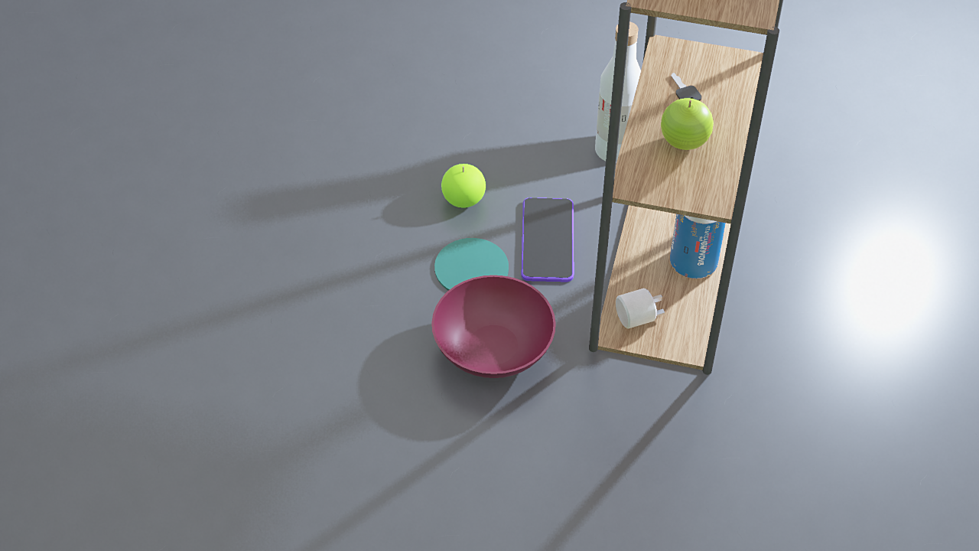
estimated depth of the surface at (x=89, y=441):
192 cm
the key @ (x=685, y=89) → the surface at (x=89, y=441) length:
86 cm
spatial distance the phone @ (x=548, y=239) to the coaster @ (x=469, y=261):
11 cm
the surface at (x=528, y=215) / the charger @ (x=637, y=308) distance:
24 cm
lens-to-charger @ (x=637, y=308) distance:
200 cm
